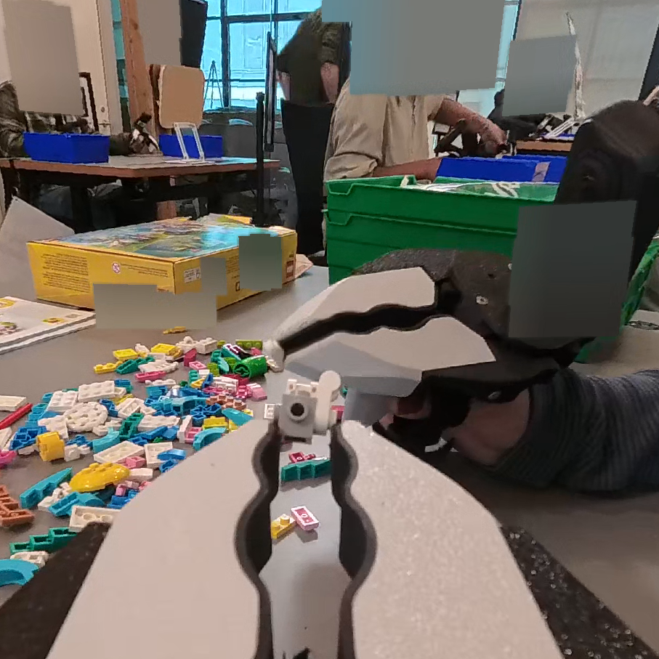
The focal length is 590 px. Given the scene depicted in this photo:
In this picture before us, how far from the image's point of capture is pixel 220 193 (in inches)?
126.49

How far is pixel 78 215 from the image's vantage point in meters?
2.647

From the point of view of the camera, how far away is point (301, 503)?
293mm

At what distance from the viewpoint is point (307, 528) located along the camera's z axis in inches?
10.49

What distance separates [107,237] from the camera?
66.2 cm

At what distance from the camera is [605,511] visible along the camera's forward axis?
0.305 metres
